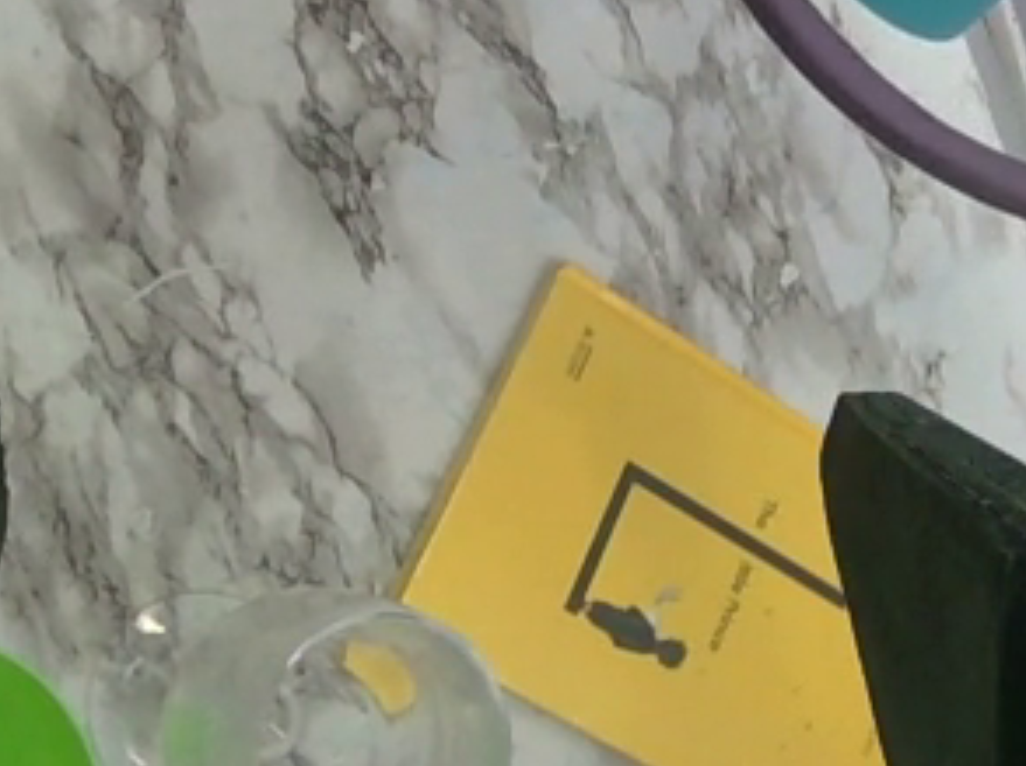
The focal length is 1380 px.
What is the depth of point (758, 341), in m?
0.563
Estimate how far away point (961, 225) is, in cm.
62.3
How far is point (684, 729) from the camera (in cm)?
49.4
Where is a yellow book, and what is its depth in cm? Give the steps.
Position in the image: (625, 547)
Opposite edges: (617, 747), (801, 417)
Size in the image = √((801 − 617)² + (747 − 417)²) = 378 px
True size ≈ 14.6 cm
Distance = focal length × true size ÷ size in the image = 1380 × 14.6 ÷ 378 = 53.3 cm
